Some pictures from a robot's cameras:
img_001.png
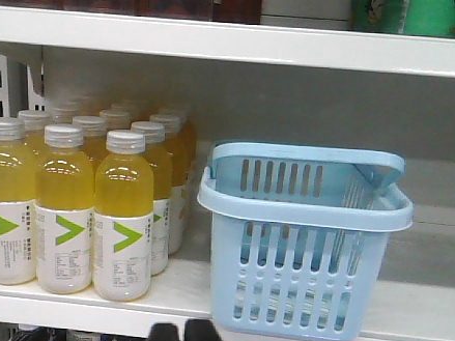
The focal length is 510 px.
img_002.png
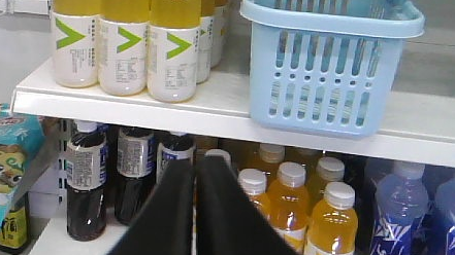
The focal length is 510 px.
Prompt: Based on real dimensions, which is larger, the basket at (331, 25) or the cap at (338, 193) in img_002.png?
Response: basket

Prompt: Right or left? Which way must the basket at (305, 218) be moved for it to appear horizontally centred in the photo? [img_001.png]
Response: left

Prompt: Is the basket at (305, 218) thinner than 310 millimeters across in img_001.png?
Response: Yes

